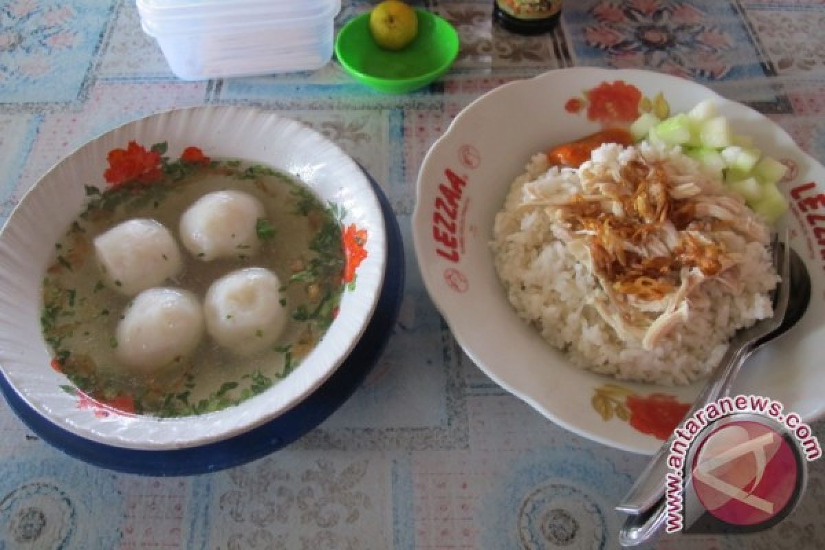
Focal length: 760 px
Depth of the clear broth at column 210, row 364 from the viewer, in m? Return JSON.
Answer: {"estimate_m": 0.394}
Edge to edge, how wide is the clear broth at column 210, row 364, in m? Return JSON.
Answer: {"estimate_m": 0.167}
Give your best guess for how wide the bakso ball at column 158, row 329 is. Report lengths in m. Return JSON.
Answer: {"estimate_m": 0.040}
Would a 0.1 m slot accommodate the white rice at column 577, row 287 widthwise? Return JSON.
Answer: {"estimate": false}
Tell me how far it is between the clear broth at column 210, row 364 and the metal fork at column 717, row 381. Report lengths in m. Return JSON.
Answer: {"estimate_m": 0.262}
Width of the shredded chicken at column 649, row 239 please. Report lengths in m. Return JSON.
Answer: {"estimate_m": 0.096}
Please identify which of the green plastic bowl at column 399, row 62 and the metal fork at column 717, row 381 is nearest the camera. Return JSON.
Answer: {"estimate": "metal fork"}
